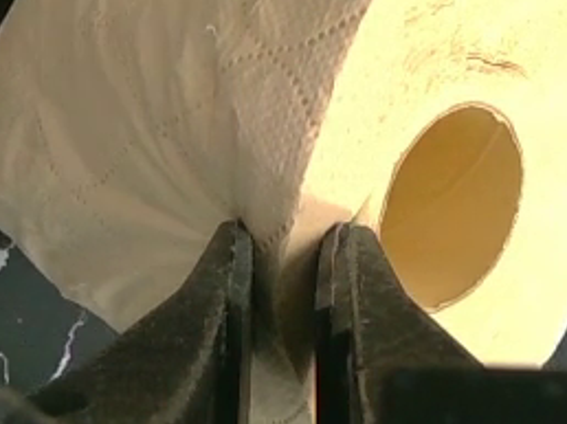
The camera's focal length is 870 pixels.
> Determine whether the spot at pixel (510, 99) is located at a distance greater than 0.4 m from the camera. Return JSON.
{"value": false}
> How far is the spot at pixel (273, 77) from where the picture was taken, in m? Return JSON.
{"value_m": 0.13}
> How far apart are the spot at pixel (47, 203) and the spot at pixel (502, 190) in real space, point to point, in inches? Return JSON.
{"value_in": 4}
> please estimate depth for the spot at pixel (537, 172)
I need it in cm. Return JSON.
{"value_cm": 17}
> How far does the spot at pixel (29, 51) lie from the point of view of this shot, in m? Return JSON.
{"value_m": 0.19}
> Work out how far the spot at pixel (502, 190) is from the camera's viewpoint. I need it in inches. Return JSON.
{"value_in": 7}
